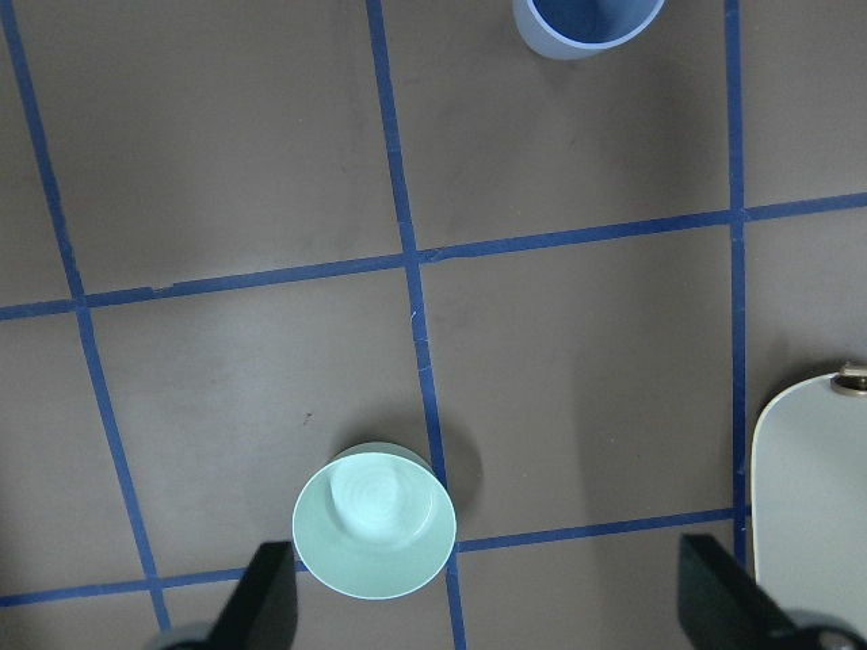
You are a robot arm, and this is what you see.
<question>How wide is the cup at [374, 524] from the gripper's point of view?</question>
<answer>approx. 11.5 cm</answer>
